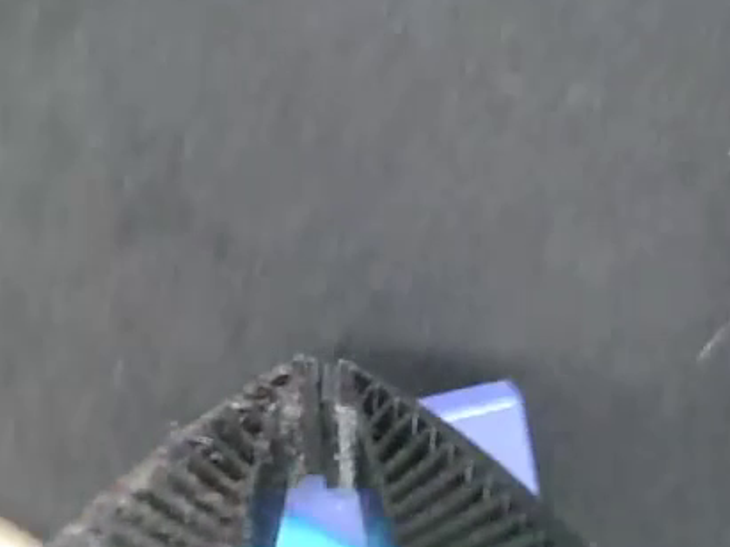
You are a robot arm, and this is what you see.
More than 0.058 m between the camera and the point at x=496, y=327?
[A] Yes [B] No
Answer:
A
If I'm looking through this camera, how far away is the point at x=666, y=237?
[A] 0.050 m [B] 0.132 m [C] 0.081 m
Answer:
B
Camera distance of the point at x=690, y=487?
[A] 0.142 m [B] 0.436 m [C] 0.249 m [D] 0.081 m
Answer:
A
How far does the camera sit from the point at x=64, y=277?
[A] 0.058 m [B] 0.124 m [C] 0.264 m [D] 0.564 m
Answer:
B
